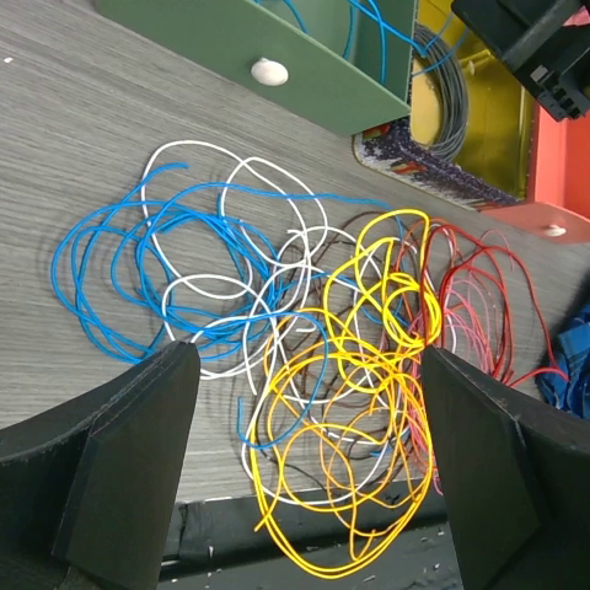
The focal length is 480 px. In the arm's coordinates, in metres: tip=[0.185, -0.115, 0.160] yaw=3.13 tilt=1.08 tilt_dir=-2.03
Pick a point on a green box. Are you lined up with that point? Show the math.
Green box: pixel (224, 36)
Where the gripper would land if lowered vertically: (138, 340)
Gap right in the image ≈ 0.027 m
Gap up in the image ≈ 0.162 m
Image right, in the arm's axes = (cos(yaw), sin(yaw)) = (cos(3.13), sin(3.13)) = (-1.000, 0.012)
Image up, in the arm's axes = (-sin(yaw), cos(yaw)) = (-0.012, -1.000)
Move = gap right · image right + gap up · image up = 0.027 · (-1.000, 0.012) + 0.162 · (-0.012, -1.000) = (-0.029, -0.162) m
New position = tip + move = (0.185, -0.115) + (-0.029, -0.162) = (0.156, -0.277) m
Distance to move = √((-0.029)² + (-0.162)²) = 0.165 m
Lined up (within 0.02 m)? 0.165 ≥ 0.02, so no
